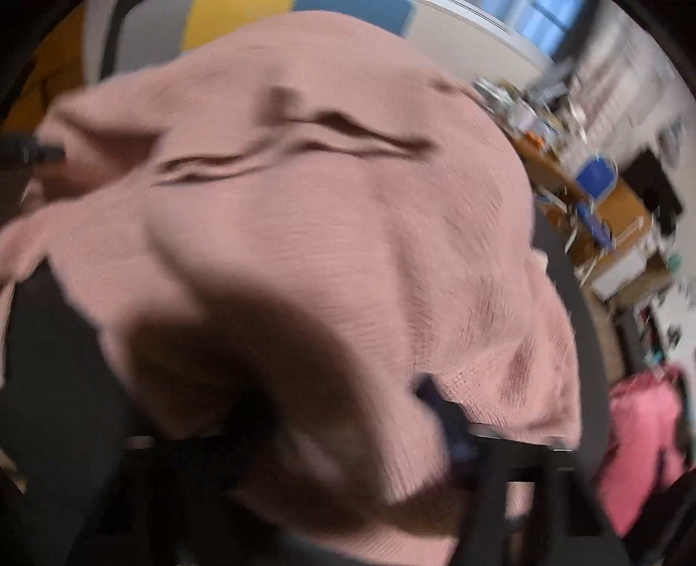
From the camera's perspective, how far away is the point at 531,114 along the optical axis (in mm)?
825

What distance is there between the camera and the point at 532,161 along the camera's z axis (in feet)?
2.77

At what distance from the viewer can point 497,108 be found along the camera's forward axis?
0.84 metres

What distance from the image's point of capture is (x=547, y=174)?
0.89 meters

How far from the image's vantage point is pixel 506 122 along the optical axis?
0.82 meters

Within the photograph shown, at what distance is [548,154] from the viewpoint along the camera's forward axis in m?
0.88
